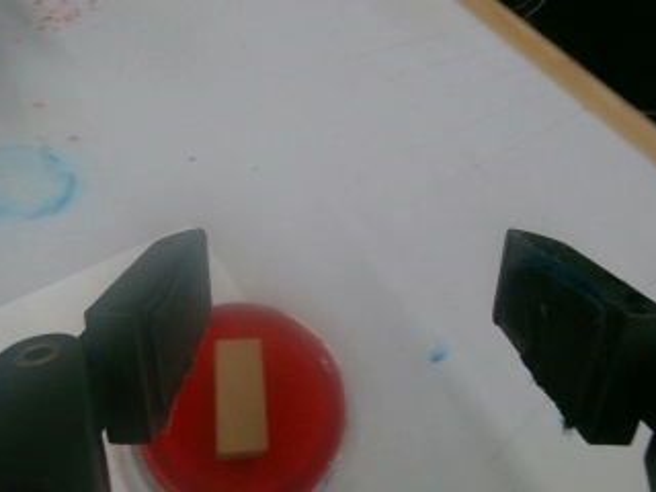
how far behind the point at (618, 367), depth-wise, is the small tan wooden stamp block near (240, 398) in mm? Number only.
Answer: 67
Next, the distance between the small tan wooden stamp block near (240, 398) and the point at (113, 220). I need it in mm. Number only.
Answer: 113
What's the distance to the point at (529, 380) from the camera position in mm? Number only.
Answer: 211
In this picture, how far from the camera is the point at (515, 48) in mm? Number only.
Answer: 400
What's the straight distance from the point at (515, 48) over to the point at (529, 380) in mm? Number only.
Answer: 314
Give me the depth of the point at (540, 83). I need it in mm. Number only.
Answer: 367
